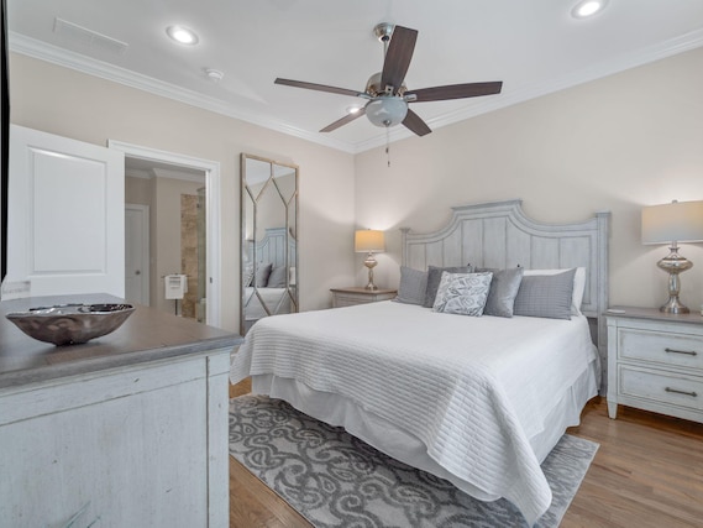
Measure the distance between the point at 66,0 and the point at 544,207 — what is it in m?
3.82

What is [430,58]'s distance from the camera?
2.79 m

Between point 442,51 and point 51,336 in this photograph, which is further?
point 442,51

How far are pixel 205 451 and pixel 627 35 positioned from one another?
3517 mm

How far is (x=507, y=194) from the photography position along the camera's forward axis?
3.47m

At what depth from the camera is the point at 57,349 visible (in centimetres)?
79

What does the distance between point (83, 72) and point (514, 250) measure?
395cm

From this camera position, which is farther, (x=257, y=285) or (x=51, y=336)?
(x=257, y=285)

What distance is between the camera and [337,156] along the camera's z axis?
485cm

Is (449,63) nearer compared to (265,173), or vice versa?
(449,63)

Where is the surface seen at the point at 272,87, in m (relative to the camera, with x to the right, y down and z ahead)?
(-0.72, -1.62, 3.33)

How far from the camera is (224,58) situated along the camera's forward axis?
2.89 meters

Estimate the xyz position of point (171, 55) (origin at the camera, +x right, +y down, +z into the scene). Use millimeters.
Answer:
(-1394, -1622, 2849)

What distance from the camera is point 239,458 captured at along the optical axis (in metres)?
2.02

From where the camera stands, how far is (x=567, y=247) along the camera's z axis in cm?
303

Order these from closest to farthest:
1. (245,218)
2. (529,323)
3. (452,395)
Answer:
1. (452,395)
2. (529,323)
3. (245,218)

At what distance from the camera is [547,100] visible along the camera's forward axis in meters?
3.18

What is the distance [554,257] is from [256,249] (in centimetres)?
299

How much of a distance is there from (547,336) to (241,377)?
208 centimetres

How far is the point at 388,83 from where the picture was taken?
2072 millimetres

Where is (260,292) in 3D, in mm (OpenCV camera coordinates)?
(-1013, 318, 4052)

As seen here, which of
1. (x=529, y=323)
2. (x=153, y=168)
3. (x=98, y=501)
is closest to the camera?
(x=98, y=501)

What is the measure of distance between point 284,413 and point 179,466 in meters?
1.81
